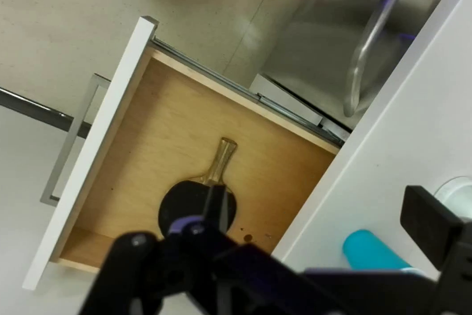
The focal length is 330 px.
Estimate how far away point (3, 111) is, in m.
1.088
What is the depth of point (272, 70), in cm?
106.4
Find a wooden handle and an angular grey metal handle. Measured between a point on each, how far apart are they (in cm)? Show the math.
Wooden handle: pixel (226, 147), depth ≈ 60.9 cm
Angular grey metal handle: pixel (98, 81), depth ≈ 48.8 cm
Gap in the image plane ≈ 20.5 cm
Depth gap = 60.9 − 48.8 = 12.1 cm
Distance = √(gap in the image plane² + depth gap²) = √(20.5² + 12.1²) = 23.8 cm
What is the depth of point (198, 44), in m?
1.200
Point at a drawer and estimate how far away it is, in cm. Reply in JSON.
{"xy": [171, 109], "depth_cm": 58.1}
